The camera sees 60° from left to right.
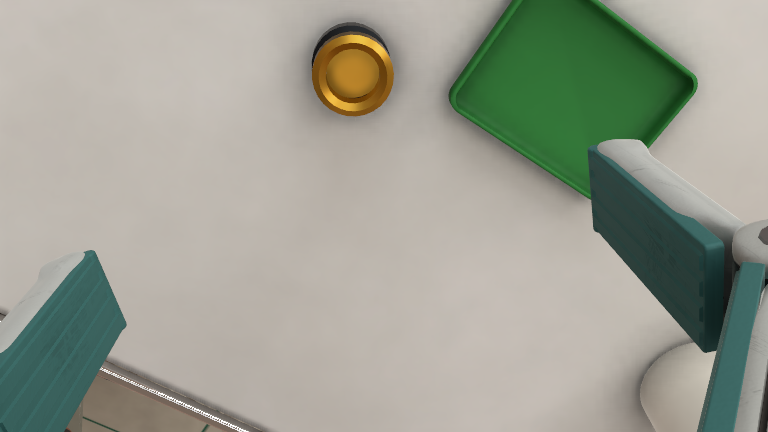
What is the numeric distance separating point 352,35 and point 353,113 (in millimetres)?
45

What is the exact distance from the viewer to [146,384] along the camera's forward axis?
49.9cm

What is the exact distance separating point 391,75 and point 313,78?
1.79 inches

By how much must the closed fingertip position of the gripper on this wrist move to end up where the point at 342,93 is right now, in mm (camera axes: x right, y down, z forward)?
(-16, -83, 230)

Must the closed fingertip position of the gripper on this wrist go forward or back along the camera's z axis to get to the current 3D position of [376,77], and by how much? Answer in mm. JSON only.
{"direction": "forward", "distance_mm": 227}

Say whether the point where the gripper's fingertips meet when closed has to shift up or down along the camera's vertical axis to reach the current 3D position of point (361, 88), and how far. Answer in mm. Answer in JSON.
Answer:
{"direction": "up", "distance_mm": 86}

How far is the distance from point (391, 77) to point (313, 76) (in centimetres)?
4.6

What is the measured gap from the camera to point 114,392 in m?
1.391

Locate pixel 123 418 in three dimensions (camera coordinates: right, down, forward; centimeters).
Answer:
(-56.1, 43.6, 142.0)

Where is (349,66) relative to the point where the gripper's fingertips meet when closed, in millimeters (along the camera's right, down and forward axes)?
(-11, -98, 223)

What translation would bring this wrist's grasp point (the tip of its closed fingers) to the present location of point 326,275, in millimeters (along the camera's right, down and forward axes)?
(-32, 35, 299)

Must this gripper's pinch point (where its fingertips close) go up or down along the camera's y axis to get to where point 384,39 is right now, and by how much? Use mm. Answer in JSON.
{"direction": "up", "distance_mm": 116}

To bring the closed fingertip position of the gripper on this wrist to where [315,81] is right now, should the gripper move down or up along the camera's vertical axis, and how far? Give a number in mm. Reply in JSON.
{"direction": "up", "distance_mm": 86}

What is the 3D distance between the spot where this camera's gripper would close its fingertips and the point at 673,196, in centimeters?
7.9

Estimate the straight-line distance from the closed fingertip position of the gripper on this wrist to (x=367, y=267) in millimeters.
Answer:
299

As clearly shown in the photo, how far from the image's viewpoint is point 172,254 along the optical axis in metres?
0.457

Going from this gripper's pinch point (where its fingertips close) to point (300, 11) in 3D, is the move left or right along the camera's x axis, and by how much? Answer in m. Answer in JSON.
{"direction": "left", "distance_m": 0.041}

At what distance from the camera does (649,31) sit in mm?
412

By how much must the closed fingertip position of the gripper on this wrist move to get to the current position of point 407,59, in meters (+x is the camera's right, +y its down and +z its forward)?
(0.024, -0.105, 0.239)

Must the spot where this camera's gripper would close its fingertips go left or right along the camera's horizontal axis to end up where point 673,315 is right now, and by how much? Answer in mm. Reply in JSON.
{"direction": "right", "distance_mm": 69}
